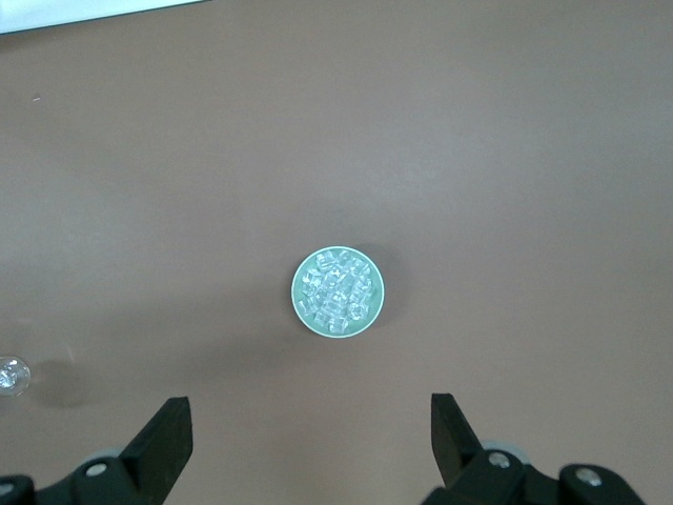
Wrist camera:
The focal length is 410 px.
The estimated width of the bowl located at (299, 299) is 13.4 cm.
